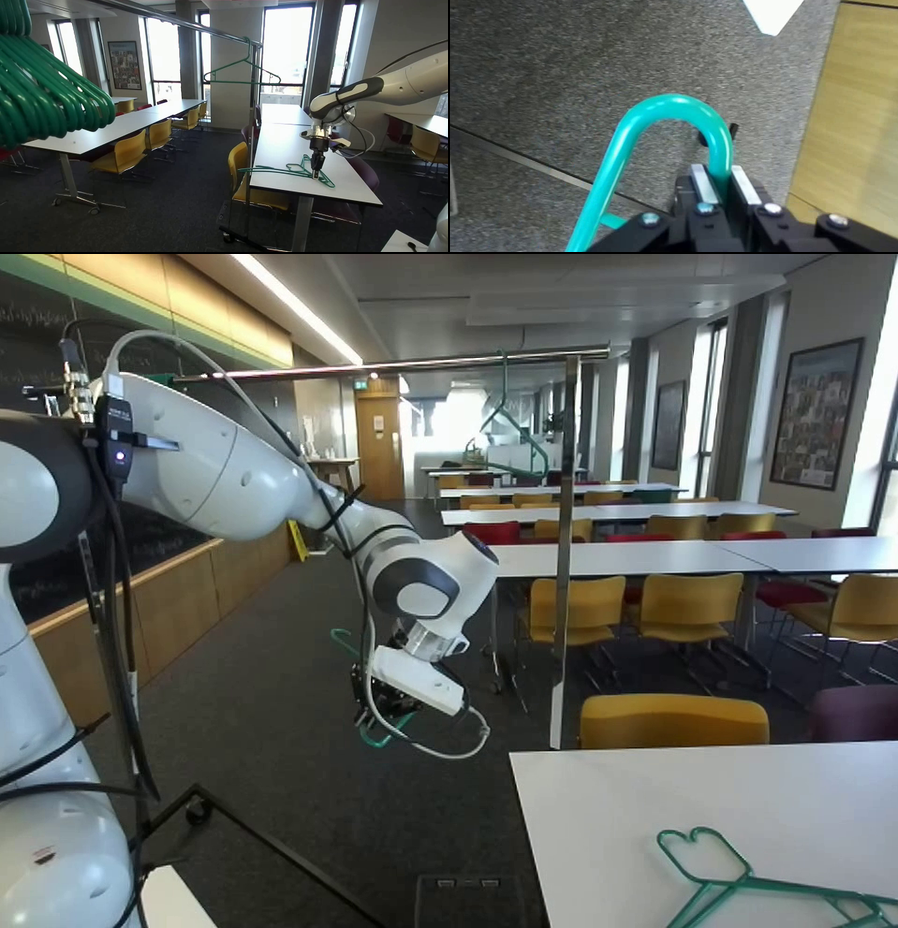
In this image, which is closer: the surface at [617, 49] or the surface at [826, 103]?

the surface at [617, 49]

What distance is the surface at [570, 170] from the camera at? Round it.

1.4 m

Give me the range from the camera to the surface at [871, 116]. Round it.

2.2 m

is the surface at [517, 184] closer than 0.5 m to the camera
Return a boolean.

false

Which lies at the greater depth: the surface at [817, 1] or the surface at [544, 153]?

the surface at [817, 1]

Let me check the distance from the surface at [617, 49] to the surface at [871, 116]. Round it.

1.5 m

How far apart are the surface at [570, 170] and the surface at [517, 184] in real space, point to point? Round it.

0.2 m

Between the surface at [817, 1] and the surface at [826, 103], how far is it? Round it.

0.7 m

